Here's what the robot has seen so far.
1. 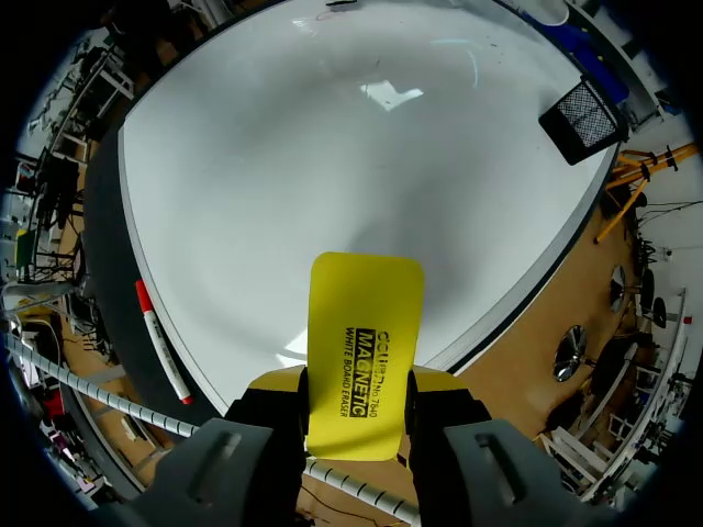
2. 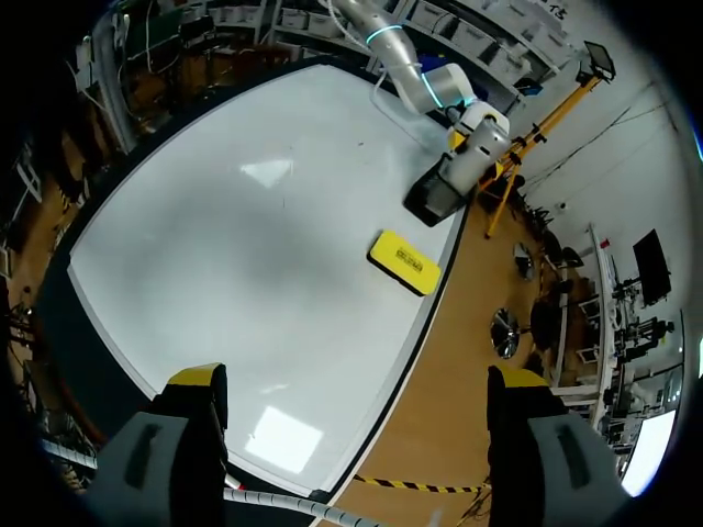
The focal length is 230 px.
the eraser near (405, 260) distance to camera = 12.9 inches.
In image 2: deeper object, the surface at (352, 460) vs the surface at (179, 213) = The surface at (179, 213).
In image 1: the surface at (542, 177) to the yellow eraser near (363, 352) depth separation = 3.0 inches.
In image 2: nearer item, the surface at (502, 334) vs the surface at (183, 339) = The surface at (183, 339).
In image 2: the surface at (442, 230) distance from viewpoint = 16.1 inches.
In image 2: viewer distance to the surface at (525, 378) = 3.2 inches.
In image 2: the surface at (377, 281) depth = 13.0 inches.
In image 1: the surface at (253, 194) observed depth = 6.8 inches.
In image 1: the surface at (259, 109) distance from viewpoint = 6.9 inches.
